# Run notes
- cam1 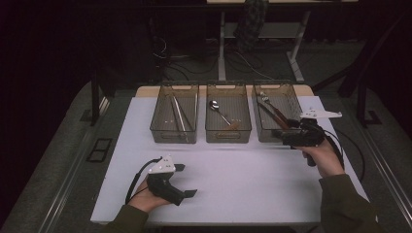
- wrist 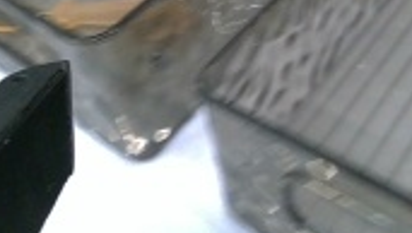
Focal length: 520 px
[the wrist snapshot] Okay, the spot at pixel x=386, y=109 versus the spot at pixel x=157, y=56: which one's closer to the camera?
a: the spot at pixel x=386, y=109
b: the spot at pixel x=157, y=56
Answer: b
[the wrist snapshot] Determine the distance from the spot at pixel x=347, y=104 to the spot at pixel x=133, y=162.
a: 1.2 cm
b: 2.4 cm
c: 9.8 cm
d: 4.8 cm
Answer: c
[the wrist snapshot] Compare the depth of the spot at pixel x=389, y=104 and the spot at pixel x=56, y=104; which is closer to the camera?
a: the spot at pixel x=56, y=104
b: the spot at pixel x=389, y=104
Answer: a
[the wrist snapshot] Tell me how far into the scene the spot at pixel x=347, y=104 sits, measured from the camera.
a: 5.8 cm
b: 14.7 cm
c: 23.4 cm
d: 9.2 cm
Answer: c
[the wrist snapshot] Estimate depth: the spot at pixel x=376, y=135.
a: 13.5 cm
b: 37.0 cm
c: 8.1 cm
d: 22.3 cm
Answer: d
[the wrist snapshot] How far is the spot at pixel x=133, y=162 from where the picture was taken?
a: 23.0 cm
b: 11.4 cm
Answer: a
